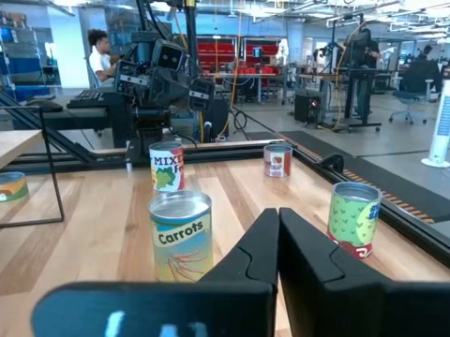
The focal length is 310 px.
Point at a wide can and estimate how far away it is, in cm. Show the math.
Pixel: (179, 209)
Endpoints: (152, 237), (211, 235)
Span in pixels = √((211 − 152)² + (237 − 235)²) = 59 px
True span ≈ 5.9 cm
Distance = focal length × true span ÷ span in pixels = 310 × 5.9 ÷ 59 = 31.0 cm
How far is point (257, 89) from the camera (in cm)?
507.8
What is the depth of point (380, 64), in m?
5.113
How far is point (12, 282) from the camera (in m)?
0.352
